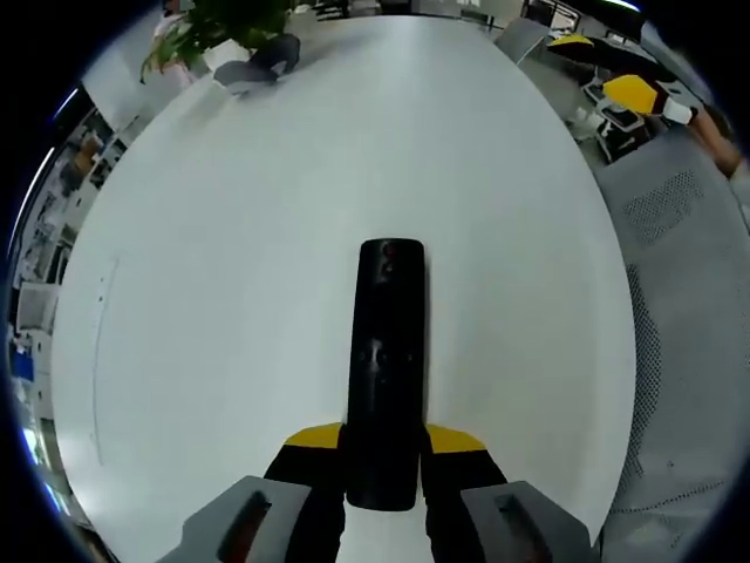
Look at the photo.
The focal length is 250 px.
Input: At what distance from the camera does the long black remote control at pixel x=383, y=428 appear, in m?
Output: 0.106 metres
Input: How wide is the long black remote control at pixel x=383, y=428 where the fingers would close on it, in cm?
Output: 3.6 centimetres
